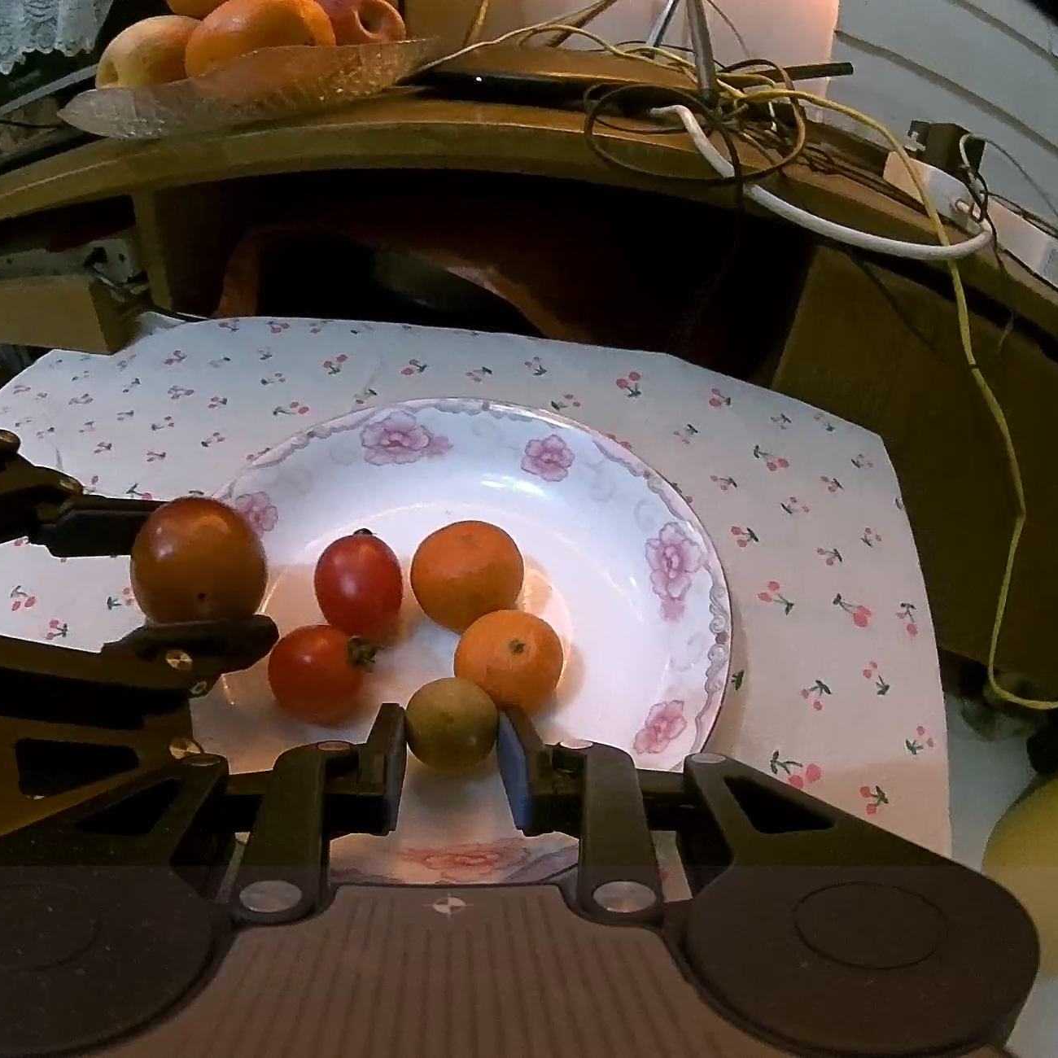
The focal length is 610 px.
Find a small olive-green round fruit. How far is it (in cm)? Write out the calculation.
Location: (452, 719)
Endpoints: (452, 678), (452, 772)
Span in the image = 772 - 678 = 94 px
Real span ~ 2.3 cm
Distance from the camera = focal length * real span / span in the image = 610 * 2.3 / 94 = 14.9 cm
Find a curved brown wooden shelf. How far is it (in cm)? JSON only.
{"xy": [448, 146], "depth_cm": 23.5}
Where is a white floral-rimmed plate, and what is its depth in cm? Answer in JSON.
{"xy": [676, 570], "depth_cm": 18.5}
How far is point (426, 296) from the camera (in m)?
0.39
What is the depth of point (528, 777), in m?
0.10
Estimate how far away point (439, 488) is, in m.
0.23
